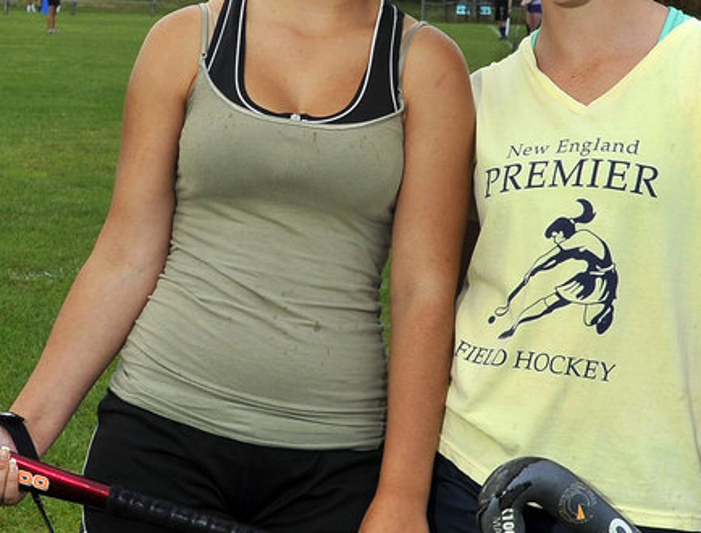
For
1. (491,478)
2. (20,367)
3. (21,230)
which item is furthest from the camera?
(21,230)

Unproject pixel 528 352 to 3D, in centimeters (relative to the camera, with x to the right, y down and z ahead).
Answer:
(28, 13, 228)

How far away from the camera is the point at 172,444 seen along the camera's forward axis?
242cm

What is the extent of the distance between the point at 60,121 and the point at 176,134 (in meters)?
12.3

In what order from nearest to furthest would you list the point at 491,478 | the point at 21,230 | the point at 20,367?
the point at 491,478 < the point at 20,367 < the point at 21,230

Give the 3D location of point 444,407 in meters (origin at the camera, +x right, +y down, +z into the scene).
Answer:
(0.15, 0.23, 2.40)

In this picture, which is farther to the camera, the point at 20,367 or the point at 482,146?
the point at 20,367

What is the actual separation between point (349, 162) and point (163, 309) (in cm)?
42

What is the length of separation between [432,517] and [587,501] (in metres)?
0.33

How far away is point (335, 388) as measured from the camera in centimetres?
239

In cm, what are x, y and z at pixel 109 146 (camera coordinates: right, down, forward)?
(-218, -109, 1294)

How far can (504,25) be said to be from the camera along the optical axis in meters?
30.2

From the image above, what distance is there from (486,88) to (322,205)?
35 cm

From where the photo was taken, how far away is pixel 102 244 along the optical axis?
2.55 metres

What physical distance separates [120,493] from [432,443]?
521 mm

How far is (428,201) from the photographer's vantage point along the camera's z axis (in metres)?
2.37

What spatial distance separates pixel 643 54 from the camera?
2300 millimetres

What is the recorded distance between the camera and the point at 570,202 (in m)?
2.24

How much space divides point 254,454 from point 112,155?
33.5ft

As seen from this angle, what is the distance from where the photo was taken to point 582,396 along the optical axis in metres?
2.25

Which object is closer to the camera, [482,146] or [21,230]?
[482,146]

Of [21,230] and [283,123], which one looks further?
[21,230]

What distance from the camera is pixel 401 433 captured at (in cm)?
232
